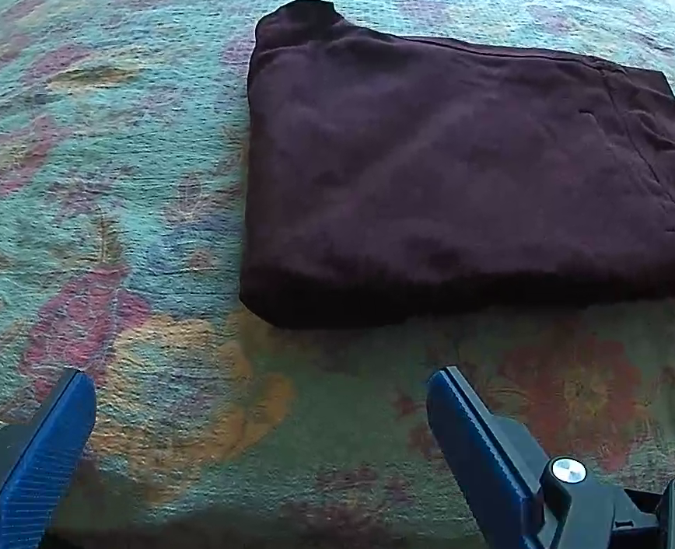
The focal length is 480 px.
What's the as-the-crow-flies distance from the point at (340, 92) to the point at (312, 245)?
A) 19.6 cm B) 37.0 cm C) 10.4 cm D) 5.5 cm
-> C) 10.4 cm
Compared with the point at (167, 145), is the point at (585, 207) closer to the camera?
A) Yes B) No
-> A) Yes
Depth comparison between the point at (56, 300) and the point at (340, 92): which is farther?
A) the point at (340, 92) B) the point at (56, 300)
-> A) the point at (340, 92)
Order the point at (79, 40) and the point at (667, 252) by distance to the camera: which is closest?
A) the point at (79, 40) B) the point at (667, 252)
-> B) the point at (667, 252)
